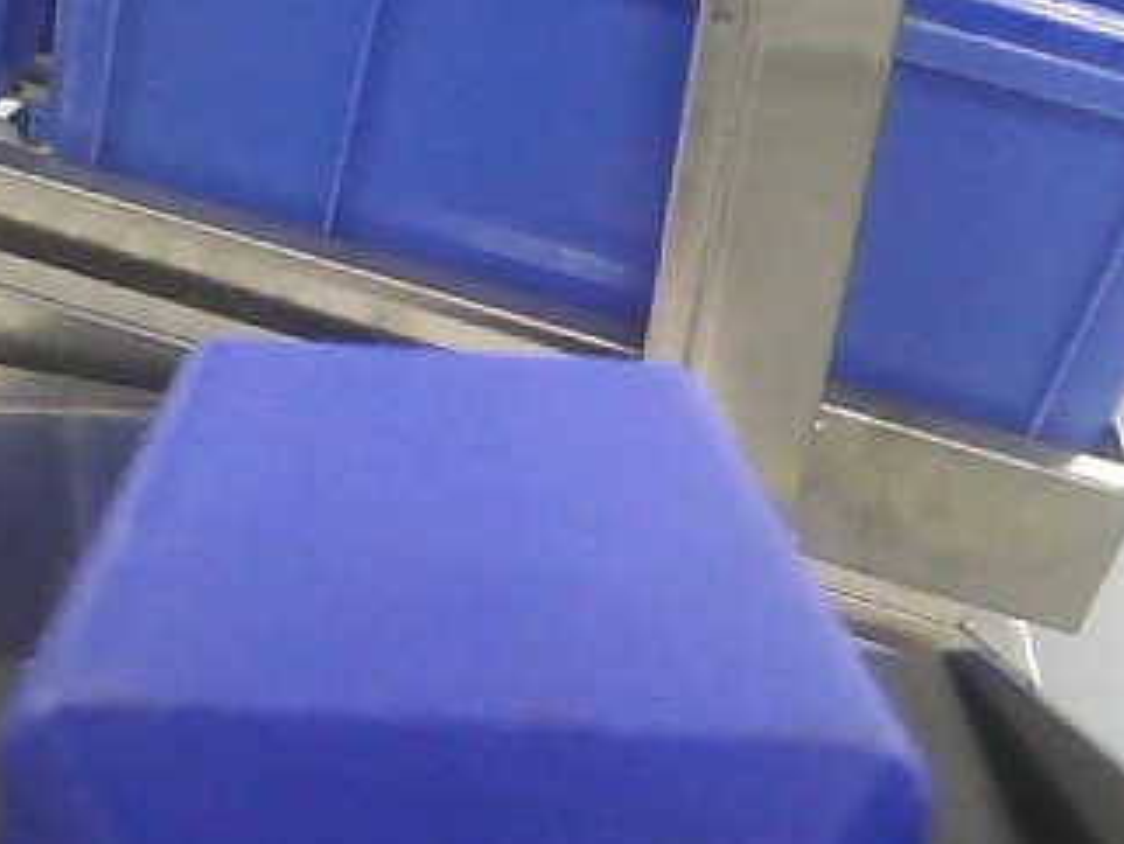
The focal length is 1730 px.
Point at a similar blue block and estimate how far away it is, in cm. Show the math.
Location: (463, 782)
Endpoints: (1, 773), (922, 773)
Size in the image = 922 - 1 = 921 px
Actual size ≈ 3.9 cm
Distance = focal length · actual size / size in the image = 1730 · 3.9 / 921 = 7.3 cm
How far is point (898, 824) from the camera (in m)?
0.07
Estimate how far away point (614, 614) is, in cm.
8.4
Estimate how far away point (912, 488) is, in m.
0.66
